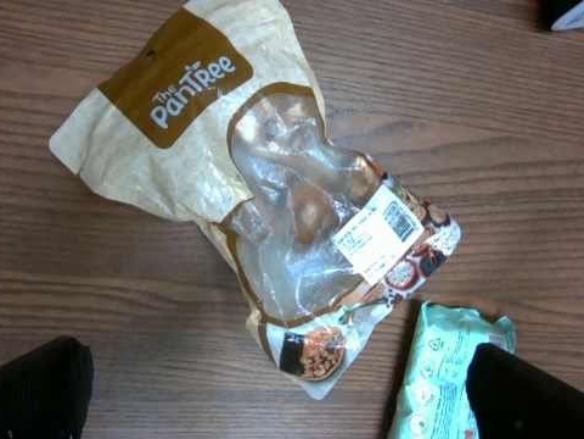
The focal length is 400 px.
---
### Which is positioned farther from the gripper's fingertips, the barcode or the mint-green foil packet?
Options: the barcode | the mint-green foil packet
the mint-green foil packet

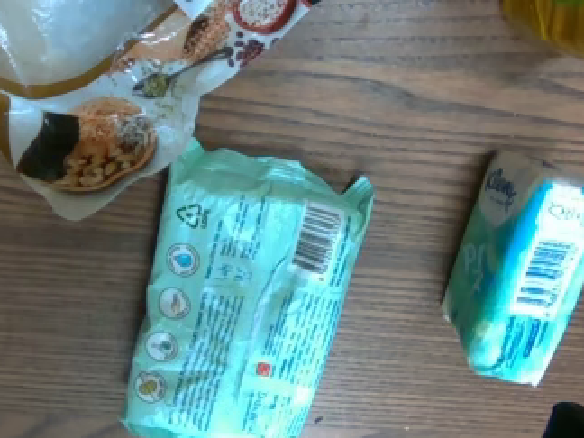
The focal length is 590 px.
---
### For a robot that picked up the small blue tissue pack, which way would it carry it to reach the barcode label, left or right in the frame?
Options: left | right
left

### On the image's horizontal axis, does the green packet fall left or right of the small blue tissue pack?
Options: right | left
left

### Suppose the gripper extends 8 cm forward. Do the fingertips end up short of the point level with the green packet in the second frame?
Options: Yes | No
Yes

